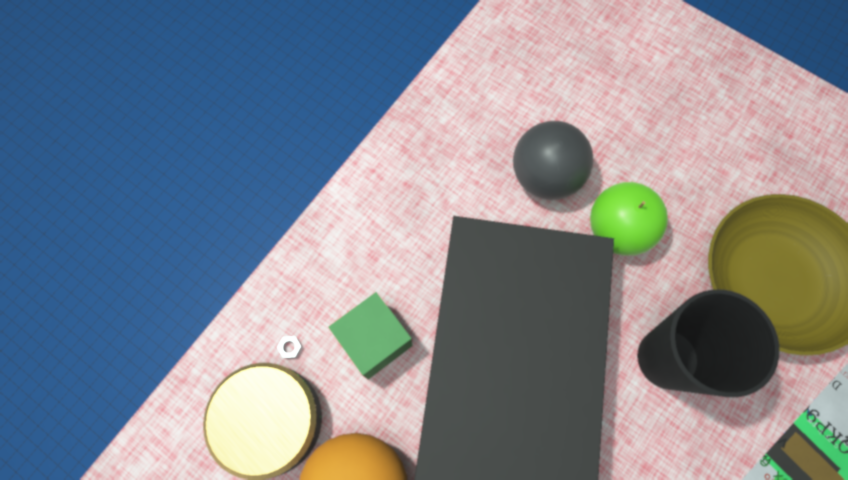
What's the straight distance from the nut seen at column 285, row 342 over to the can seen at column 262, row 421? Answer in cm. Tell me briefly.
6.9 cm

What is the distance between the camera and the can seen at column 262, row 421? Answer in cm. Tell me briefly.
The can seen at column 262, row 421 sits about 45.8 cm away.

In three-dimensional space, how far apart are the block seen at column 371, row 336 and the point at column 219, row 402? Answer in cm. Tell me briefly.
Around 12.4 cm, point to point.

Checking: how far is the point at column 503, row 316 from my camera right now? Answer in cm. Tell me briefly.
Its depth is about 45.8 cm.

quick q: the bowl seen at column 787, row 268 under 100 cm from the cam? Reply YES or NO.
YES.

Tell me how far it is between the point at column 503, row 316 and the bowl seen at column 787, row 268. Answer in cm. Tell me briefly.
Best guess: 25.8 cm.

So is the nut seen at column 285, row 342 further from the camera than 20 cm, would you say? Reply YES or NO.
YES.

